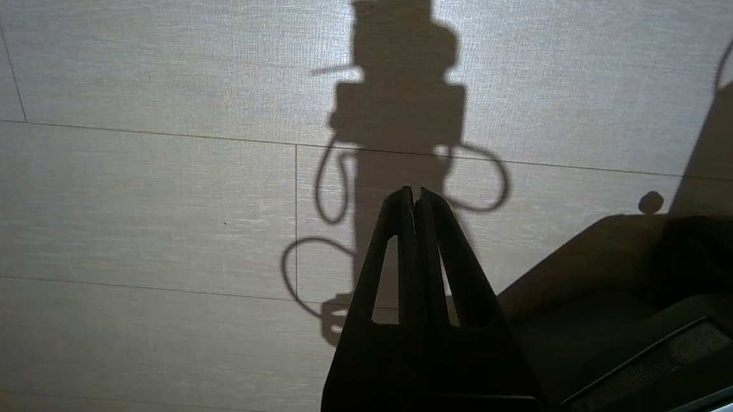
the point at (685, 209) distance from lens: 43.9 centimetres.
the point at (40, 313) distance from lens: 54.4 centimetres.
the point at (324, 339) distance from lens: 52.8 centimetres.
